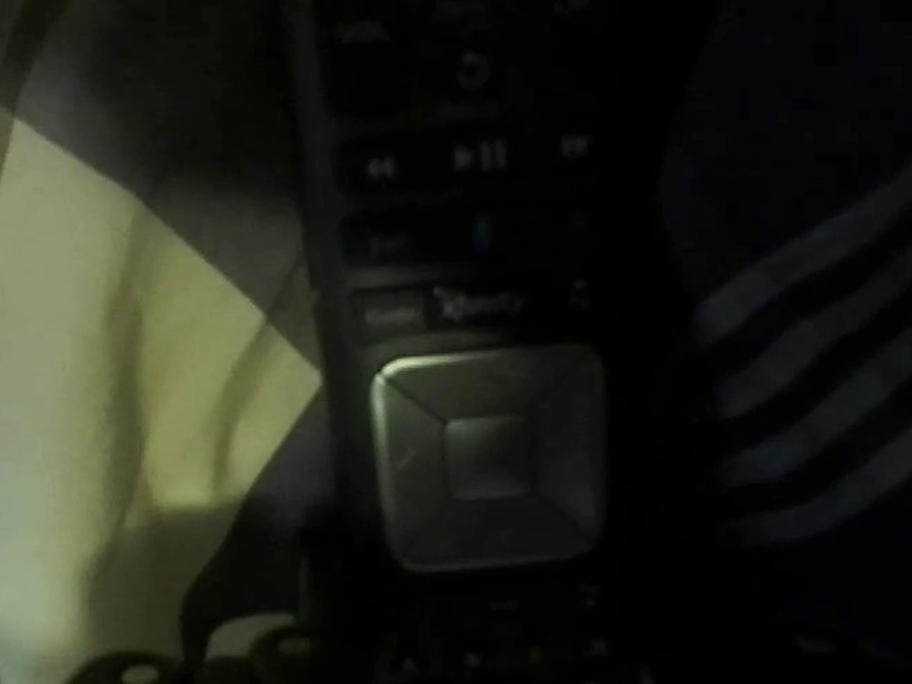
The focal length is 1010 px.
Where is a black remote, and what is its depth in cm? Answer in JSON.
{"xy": [452, 47], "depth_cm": 12.6}
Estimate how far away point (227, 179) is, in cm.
14.3
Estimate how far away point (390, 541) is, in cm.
14.8
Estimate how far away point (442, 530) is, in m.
0.148
